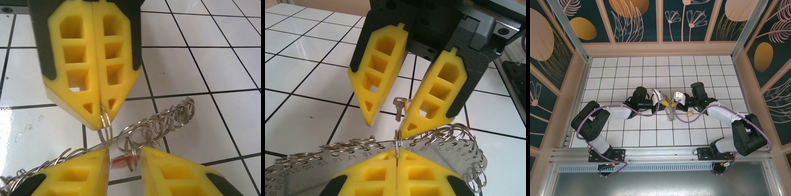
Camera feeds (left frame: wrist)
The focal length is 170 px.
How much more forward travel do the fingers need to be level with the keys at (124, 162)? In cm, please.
7 centimetres
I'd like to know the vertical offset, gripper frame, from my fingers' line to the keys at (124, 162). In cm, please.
9 centimetres down
